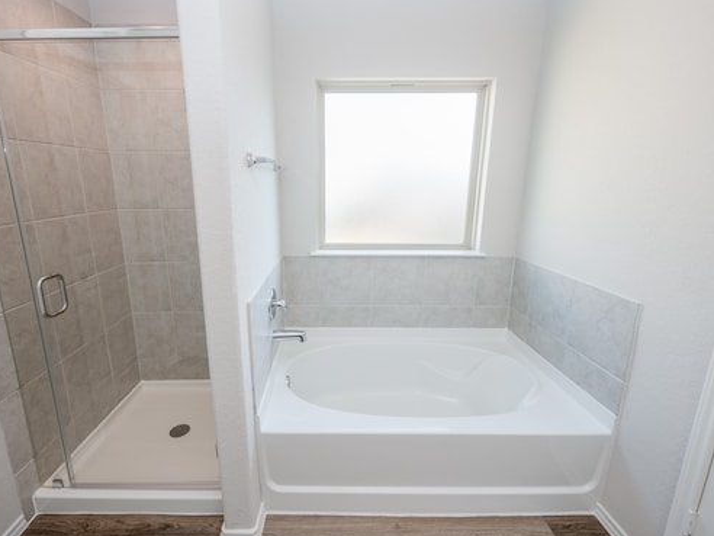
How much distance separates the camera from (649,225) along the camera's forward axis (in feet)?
4.24

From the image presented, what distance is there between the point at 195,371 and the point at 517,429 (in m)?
1.93

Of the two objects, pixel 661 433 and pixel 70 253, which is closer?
pixel 661 433

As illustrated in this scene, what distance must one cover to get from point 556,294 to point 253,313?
58.8 inches

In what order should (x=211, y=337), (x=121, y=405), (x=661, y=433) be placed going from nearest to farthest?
(x=211, y=337)
(x=661, y=433)
(x=121, y=405)

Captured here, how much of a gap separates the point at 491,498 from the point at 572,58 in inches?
80.2

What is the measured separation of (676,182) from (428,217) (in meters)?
1.18

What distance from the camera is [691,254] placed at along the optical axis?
1.16 metres

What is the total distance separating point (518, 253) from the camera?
2145 mm

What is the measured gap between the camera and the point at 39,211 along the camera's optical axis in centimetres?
135

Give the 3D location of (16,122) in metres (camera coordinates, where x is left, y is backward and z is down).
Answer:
(1.40, -1.24, -0.60)

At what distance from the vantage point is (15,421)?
4.09ft

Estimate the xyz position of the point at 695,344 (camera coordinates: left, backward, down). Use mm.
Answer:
(-1067, -1168, 241)

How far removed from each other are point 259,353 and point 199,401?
112cm

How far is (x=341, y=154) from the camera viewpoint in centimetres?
207

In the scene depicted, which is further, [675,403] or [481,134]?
[481,134]

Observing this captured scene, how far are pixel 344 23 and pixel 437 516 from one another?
2438 millimetres

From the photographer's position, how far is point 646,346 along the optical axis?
133 centimetres

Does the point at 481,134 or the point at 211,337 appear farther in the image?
the point at 481,134

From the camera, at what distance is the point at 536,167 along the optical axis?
1.95 m

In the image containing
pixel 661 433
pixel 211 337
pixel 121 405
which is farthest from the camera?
pixel 121 405

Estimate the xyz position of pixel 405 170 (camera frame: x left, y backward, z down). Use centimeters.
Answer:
(-29, -212, -62)

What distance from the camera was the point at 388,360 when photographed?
2.18 meters
